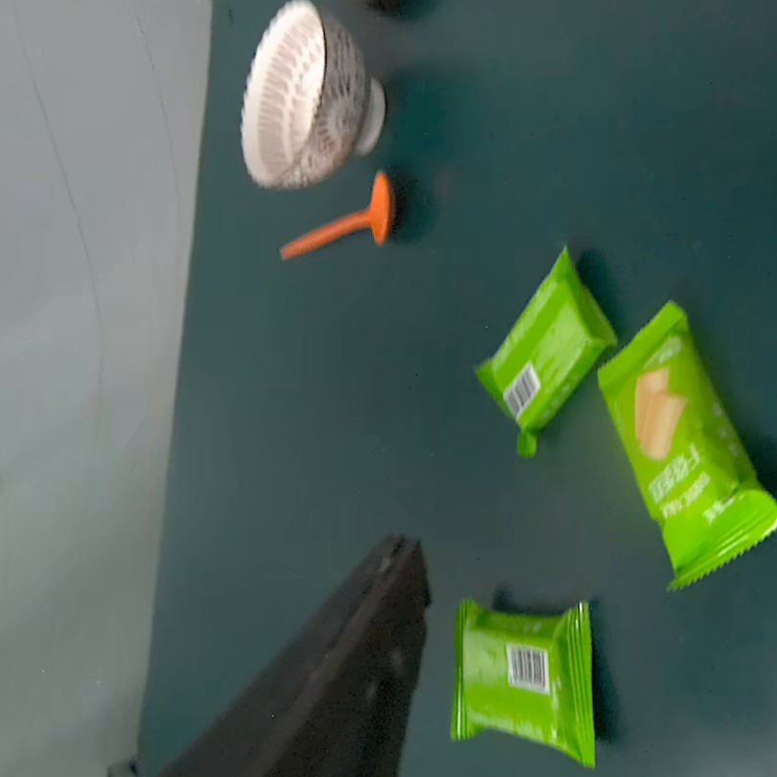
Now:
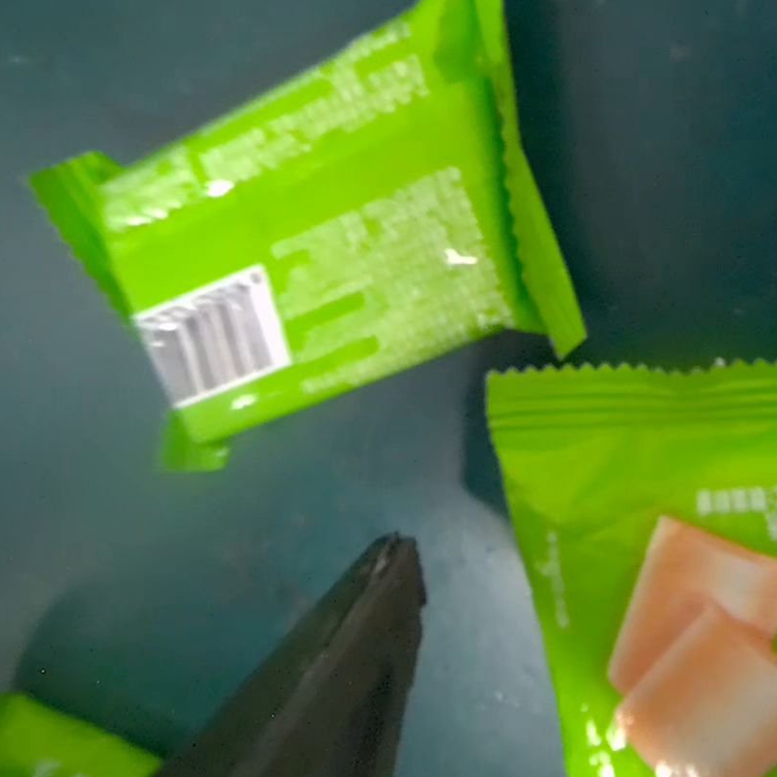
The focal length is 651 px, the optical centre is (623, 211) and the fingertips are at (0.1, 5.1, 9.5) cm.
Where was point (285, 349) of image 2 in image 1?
[540, 386]
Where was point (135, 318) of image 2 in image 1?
[503, 396]
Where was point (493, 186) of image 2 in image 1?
[572, 300]
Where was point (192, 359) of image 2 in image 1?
[519, 403]
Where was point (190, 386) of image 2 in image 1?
[520, 412]
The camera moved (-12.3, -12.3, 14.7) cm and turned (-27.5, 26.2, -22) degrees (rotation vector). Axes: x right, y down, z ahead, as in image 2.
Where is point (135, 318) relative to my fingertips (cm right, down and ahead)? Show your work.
In image 1: (503, 396)
Lens distortion: small, but non-square pixels can throw off triangulation
Estimated depth ≈ 9.4 cm
Right of the camera ≈ -7.1 cm
Down from the camera ≈ 1.4 cm
From the fingertips = (right, down, depth) - fingertips = (-7.1, 1.4, 9.4) - (0.1, 5.1, 9.5) = (-7.2, -3.7, -0.1) cm
Between the fingers? no
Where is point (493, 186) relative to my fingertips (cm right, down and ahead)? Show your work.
In image 1: (572, 300)
Lens distortion: small
Without the rotation = (572, 300) rotated by (27.5, -26.2, 22) degrees = (254, -135)
Disparity in y = -135 - 186 = -321 px
Pixels from centre = -135 - 211 = -346 px
Depth = (focal length × move down - pixels from centre × move ahead) / disparity = (651 × (-12.3) - (-346) × 14.7) / (-321) = (-8007.3 - (-5086.2)) / (-321) = -2921.1 / (-321) = 9.1 cm
Right of the camera = (x - centre x) × depth / focal length = (493 - 623) × 9.1 / 651 = -1.8 cm
Down from the camera = (y - centre y) × depth / focal length = (186 - 211) × 9.1 / 651 = -0.3 cm
From the fingertips = (right, down, depth) - fingertips = (-1.8, -0.3, 9.1) - (0.1, 5.1, 9.5) = (-1.9, -5.4, -0.4) cm
Between the fingers? no
